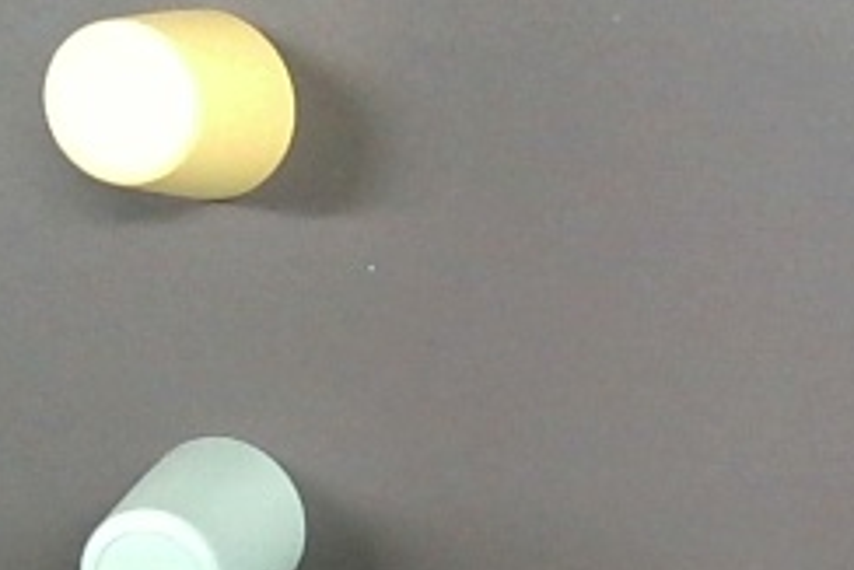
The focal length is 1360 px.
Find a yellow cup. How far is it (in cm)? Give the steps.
Location: (166, 103)
Opposite edges: (169, 12), (169, 194)
Size in the image = 194 - 12 = 182 px
Physical size ≈ 6.4 cm
Distance from the camera = focal length × physical size / size in the image = 1360 × 6.4 / 182 = 47.8 cm
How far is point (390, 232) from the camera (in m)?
0.561
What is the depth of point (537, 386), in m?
0.575
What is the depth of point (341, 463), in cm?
58.8
